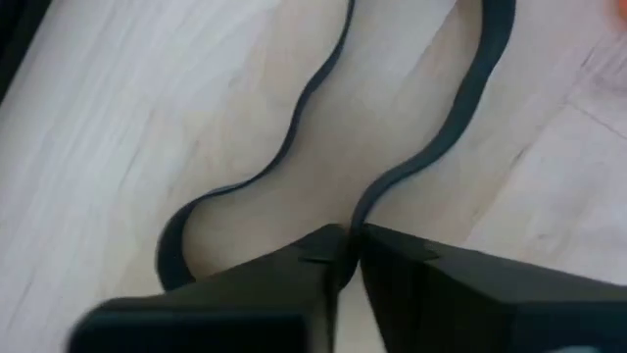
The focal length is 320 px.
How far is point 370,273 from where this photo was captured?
0.09 meters

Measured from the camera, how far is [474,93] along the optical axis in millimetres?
101

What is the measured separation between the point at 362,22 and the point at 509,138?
2.39 inches

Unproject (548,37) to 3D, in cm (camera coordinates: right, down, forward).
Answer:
(7.3, -4.5, 9.8)

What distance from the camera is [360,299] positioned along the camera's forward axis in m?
0.11

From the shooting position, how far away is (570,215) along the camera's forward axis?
105mm

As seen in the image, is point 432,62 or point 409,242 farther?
point 432,62

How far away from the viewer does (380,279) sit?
82 millimetres

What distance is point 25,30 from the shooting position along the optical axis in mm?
103

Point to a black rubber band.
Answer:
[298,109]

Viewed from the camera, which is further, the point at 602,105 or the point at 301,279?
the point at 602,105

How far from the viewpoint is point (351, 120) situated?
4.09 inches

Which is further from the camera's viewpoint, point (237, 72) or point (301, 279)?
point (237, 72)

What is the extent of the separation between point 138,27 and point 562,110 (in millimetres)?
140

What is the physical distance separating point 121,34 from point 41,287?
96 millimetres

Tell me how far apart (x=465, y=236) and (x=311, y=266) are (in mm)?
69

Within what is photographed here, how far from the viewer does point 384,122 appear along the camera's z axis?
0.10 meters

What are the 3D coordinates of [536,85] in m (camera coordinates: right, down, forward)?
(0.070, -0.030, 0.100)
